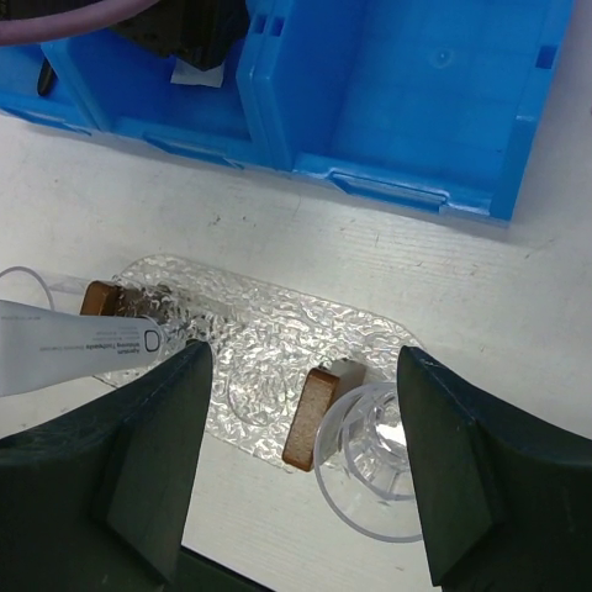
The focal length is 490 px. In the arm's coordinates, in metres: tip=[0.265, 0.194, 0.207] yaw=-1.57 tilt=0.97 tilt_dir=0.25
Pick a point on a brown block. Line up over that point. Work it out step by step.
Brown block: at (312, 417)
Where the gripper would land: (404, 338)
Offset right in the image ≈ -0.042 m
Offset up in the image ≈ -0.045 m
Image right, in the arm's axes = (cos(yaw), sin(yaw)) = (cos(-1.57), sin(-1.57)) = (0.001, -1.000)
Image up, in the arm's axes = (-sin(yaw), cos(yaw)) = (1.000, 0.001)
Move = offset right × image right + offset up × image up = -0.042 × (0.001, -1.000) + (-0.045) × (1.000, 0.001) = (-0.045, 0.042) m
Target = tip + move = (0.265, 0.194) + (-0.045, 0.042) = (0.220, 0.236) m
Length of the move = √((-0.045)² + 0.042²) = 0.062 m
Lined up already (within 0.02 m)? 0.062 ≥ 0.02, so no
